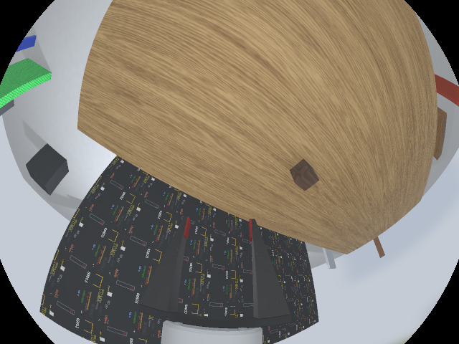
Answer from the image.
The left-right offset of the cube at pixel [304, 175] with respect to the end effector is 127 millimeters right.
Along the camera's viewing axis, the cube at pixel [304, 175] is 225 millimeters out.
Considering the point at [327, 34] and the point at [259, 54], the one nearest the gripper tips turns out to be the point at [259, 54].
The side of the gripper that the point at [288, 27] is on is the right.
